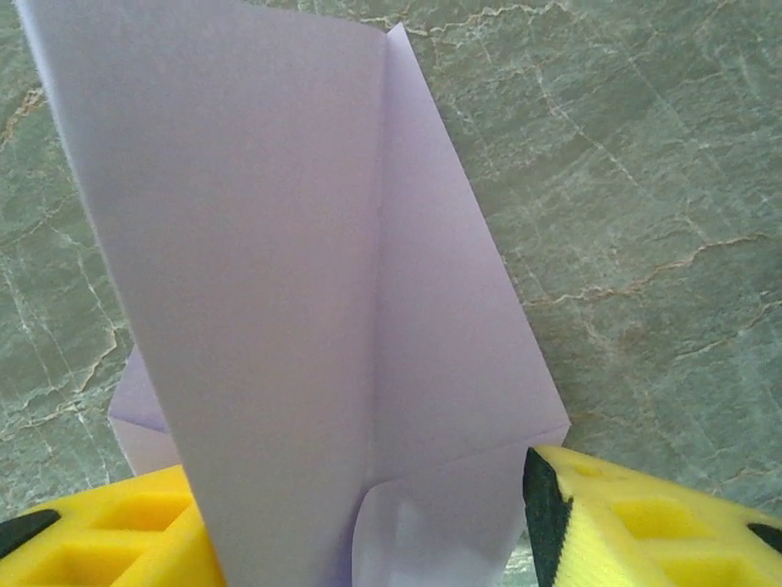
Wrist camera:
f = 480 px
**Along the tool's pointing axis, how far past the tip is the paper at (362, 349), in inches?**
1.0 inches

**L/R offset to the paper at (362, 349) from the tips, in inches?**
left 0.3 inches

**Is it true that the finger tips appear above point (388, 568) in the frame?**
yes

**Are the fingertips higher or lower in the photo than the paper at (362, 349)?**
lower

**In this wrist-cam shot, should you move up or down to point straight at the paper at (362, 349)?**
up

